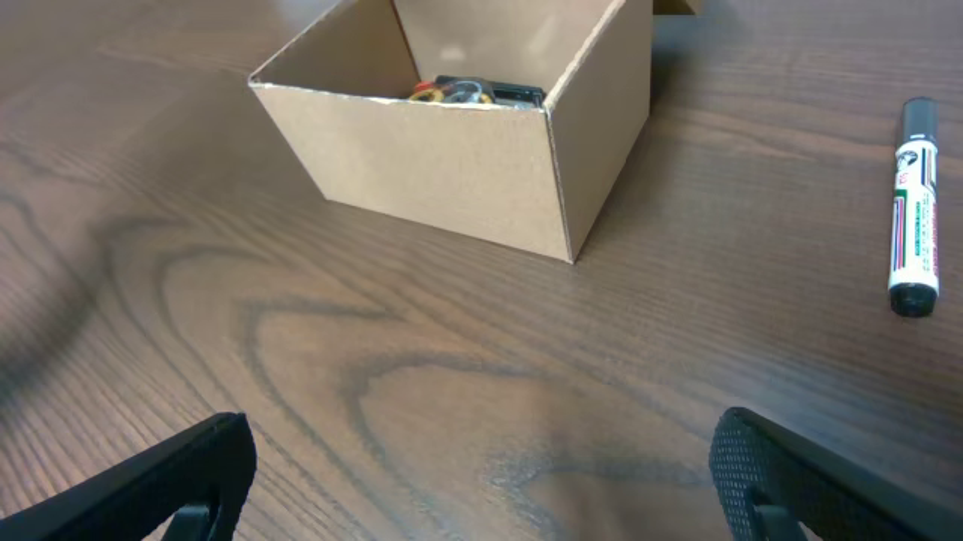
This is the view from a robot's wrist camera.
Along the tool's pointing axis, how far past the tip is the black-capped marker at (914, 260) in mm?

117 mm

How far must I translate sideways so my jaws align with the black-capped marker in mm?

184 mm to the right

